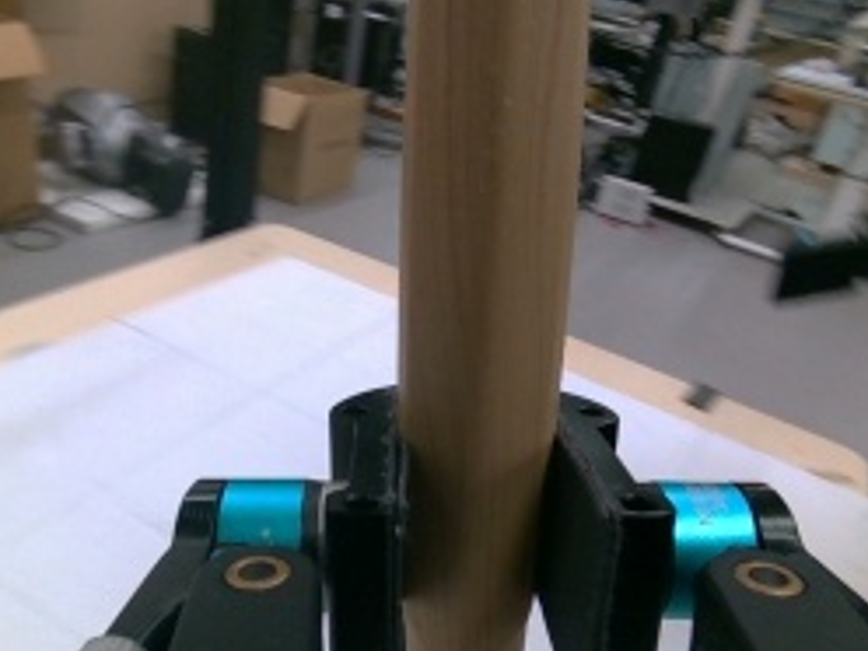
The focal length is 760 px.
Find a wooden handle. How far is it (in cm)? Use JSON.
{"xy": [498, 47], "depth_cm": 7.4}
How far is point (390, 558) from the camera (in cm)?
8.0
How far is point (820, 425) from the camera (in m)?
1.963
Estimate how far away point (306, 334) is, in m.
0.566
